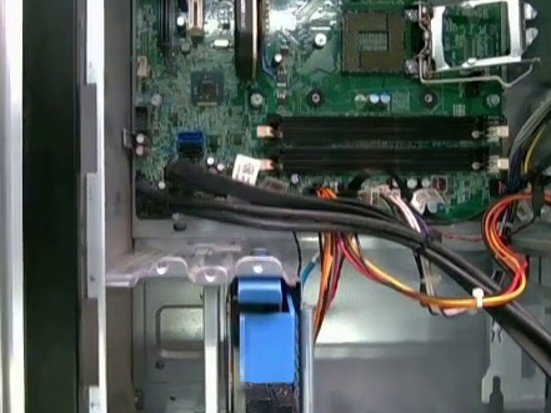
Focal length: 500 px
How far away does point (421, 6) sit from the point where this was shot?
A. 32.9 centimeters
B. 19.4 centimeters
A

How far away does point (486, 79) sit from the point where this was shot?
A. 32.2 centimeters
B. 15.9 centimeters
A

How far away does point (216, 341) sit from the point where this was shot?
A. 18.8 centimeters
B. 28.5 centimeters
A

How far away does point (386, 402) sit from the point where this was shot?
A. 56.3 centimeters
B. 34.8 centimeters
C. 91.3 centimeters
D. 147.8 centimeters
B

How far away does point (31, 213) sit from the point where this was shot?
A. 9.0 centimeters
B. 16.4 centimeters
B

How far away does point (417, 396) sit from the point where this was shot?
A. 145.8 centimeters
B. 34.9 centimeters
C. 71.4 centimeters
D. 297.8 centimeters
B

Estimate the camera's range to point (369, 146).
A. 15.0 centimeters
B. 71.1 centimeters
C. 32.7 centimeters
D. 6.9 centimeters
C

